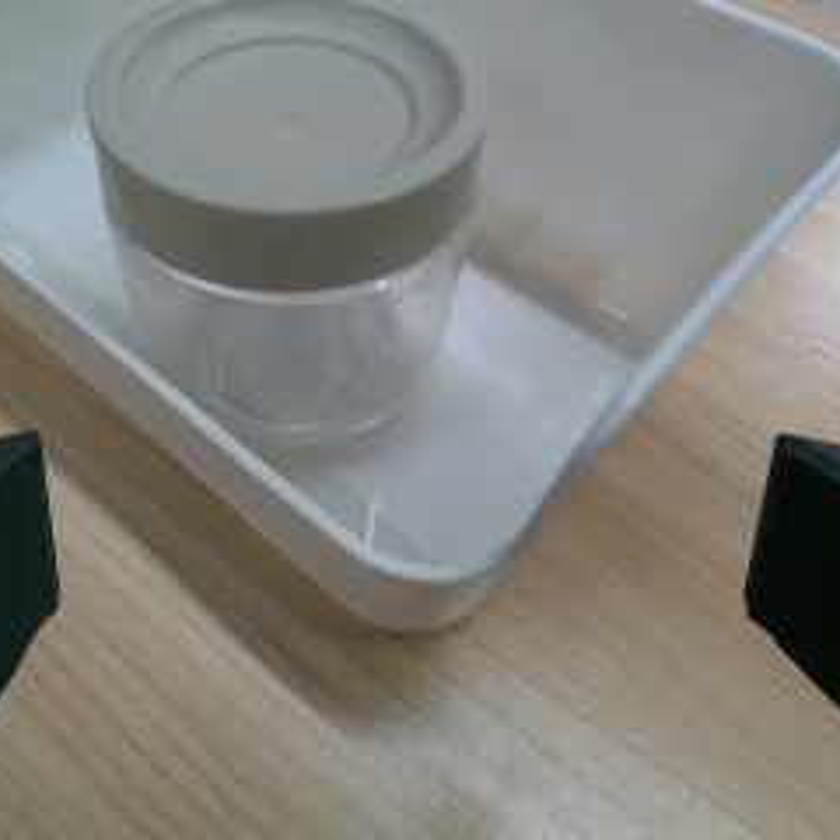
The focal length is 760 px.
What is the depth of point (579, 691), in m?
0.172
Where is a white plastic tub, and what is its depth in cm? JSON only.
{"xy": [680, 120], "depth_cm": 18.9}
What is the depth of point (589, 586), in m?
0.187
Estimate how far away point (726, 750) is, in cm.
16.6
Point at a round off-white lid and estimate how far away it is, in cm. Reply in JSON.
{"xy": [288, 113], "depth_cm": 15.3}
